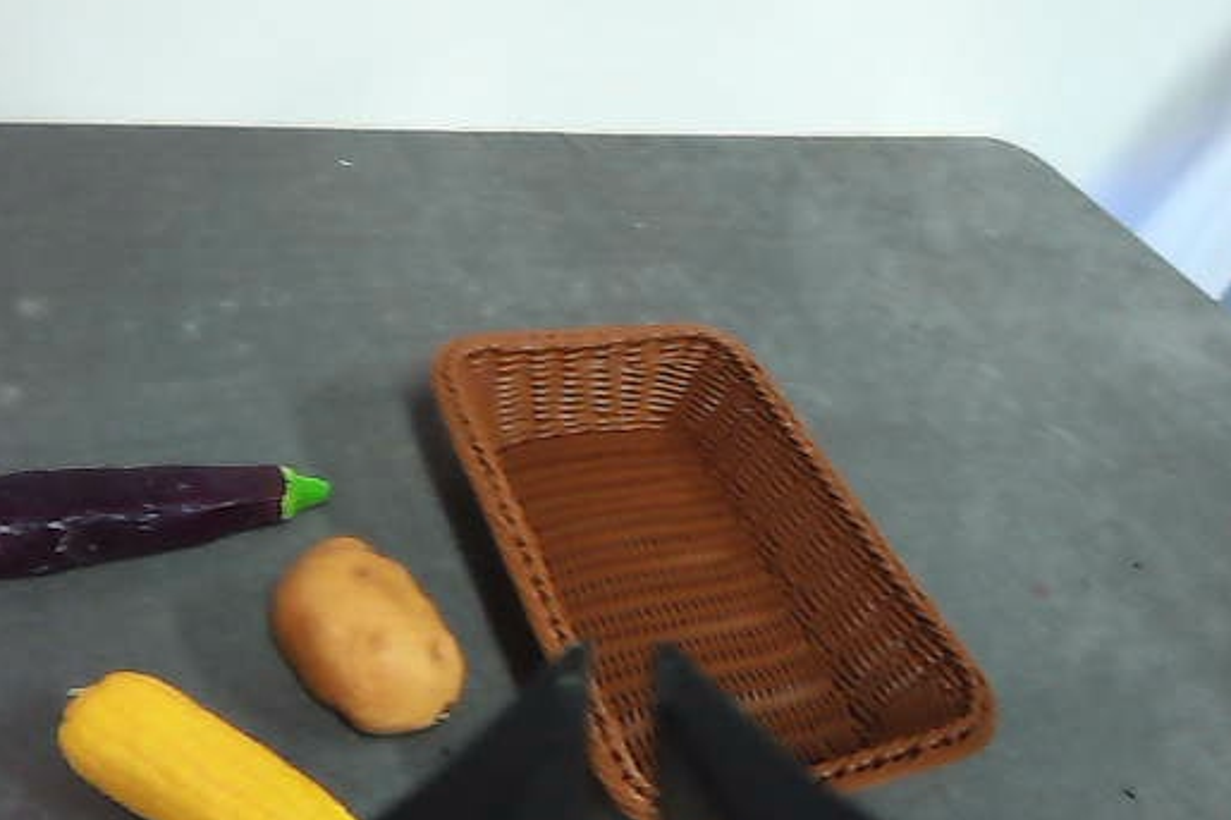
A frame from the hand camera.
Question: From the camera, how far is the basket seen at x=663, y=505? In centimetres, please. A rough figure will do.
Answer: ~61 centimetres

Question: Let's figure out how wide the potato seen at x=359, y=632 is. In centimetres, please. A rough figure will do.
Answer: ~6 centimetres

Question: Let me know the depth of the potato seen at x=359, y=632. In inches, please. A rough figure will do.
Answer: ~17 inches

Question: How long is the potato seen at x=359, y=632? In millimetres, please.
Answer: ~90 millimetres

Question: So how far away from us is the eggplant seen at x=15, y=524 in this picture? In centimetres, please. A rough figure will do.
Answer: ~45 centimetres

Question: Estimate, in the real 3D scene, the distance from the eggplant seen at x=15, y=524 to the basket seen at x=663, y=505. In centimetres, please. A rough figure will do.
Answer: ~31 centimetres

